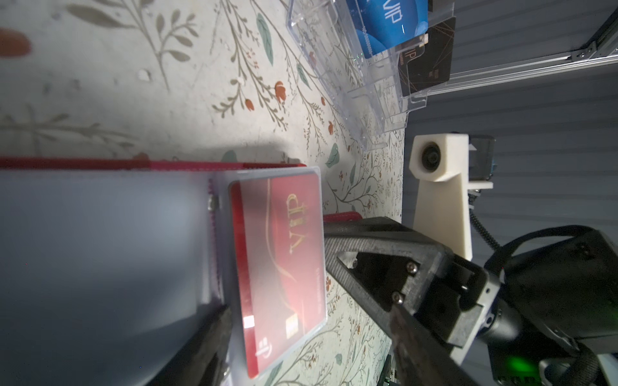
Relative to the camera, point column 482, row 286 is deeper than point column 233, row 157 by 2 cm.
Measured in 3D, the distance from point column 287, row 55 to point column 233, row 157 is 8 cm.
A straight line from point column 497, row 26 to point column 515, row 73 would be 19 cm long.
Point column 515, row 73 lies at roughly 62 cm from the camera.
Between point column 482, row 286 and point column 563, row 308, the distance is 6 cm.
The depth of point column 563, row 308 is 14 cm.
